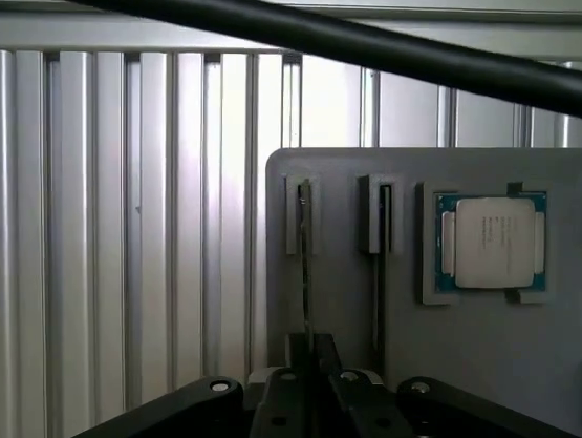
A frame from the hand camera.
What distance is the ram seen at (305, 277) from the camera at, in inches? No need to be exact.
I'd estimate 8 in.
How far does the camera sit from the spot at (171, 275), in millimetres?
Maybe 207 mm.
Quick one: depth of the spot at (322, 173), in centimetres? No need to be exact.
20 cm or so.
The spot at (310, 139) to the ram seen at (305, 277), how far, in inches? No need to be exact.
About 3 in.
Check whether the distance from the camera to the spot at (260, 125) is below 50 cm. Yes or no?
Yes
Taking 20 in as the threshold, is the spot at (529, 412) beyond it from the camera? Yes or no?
No
